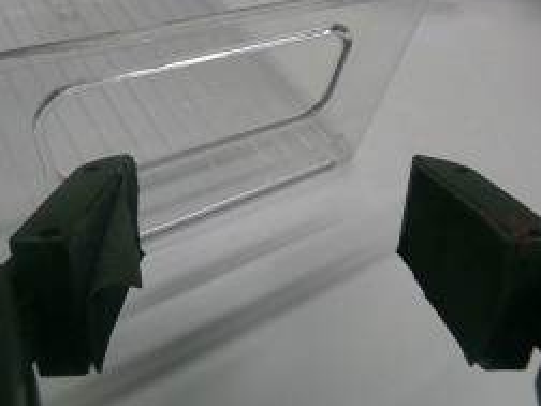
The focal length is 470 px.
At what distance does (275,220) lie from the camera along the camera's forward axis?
0.172 m

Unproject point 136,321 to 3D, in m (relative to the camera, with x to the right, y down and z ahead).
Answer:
(-0.041, 0.036, 0.139)

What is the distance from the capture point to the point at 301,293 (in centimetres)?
15.6

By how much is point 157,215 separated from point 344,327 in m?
0.074

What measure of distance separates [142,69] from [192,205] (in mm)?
74

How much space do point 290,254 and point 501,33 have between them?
0.222 metres

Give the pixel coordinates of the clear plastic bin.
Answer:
(192,67)

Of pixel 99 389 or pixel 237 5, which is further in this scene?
pixel 237 5

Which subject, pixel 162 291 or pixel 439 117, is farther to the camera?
pixel 439 117

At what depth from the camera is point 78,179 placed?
0.298 ft

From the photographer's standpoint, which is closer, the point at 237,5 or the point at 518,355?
the point at 518,355

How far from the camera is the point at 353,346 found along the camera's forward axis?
14.8 cm

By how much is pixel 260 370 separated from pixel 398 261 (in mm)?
67

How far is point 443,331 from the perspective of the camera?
15.9 centimetres

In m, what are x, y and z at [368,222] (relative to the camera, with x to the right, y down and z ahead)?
(0.037, 0.008, 0.181)

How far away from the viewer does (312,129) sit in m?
0.205

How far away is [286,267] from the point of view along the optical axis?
16.1 centimetres

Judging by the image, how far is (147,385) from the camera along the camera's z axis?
128mm
